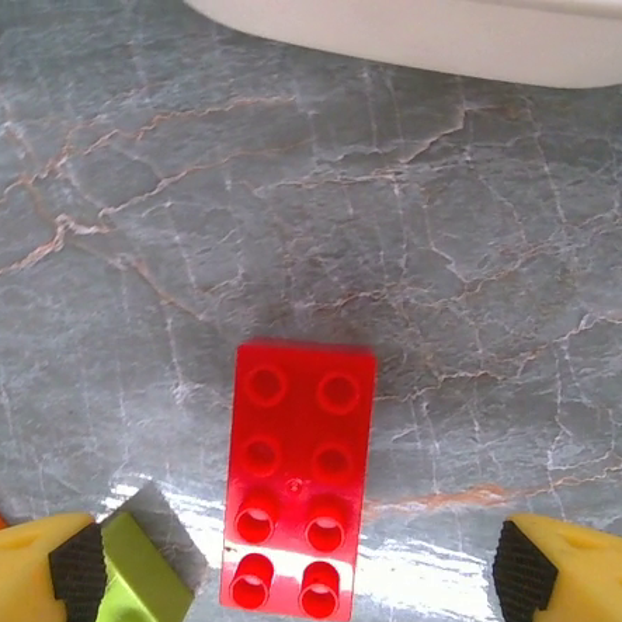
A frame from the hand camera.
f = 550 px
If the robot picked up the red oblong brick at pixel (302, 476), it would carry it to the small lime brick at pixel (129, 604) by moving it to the left in the frame.
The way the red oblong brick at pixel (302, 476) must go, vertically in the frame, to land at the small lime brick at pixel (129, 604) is down.
